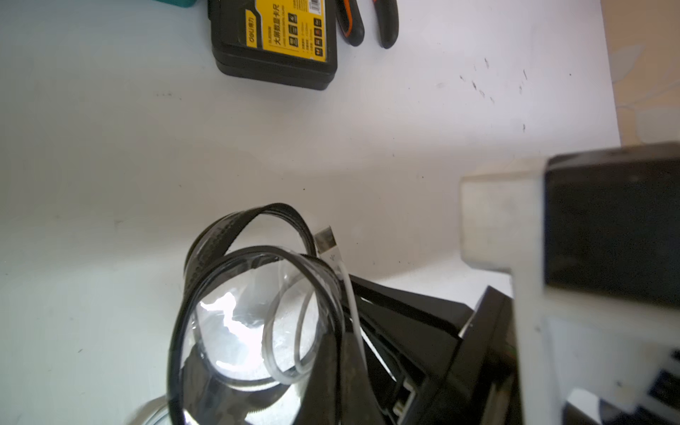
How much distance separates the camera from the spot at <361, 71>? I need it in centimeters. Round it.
22 centimeters
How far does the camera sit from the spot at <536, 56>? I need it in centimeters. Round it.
32 centimeters
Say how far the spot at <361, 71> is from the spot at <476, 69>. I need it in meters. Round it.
0.15 meters
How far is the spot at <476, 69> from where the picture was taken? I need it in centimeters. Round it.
27 centimeters
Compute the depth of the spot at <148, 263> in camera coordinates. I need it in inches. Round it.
6 inches
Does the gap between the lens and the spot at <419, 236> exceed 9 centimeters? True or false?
true
